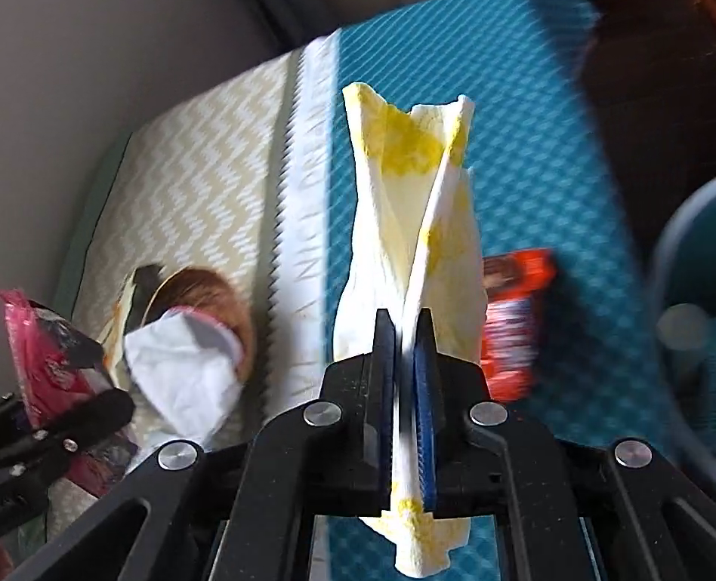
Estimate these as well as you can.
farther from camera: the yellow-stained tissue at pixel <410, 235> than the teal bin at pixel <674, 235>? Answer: no
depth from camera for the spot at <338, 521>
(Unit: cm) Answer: 24
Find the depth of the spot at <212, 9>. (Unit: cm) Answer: 89
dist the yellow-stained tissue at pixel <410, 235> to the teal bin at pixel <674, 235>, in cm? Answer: 23
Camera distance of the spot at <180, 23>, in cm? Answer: 79
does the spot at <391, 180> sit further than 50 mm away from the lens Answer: yes
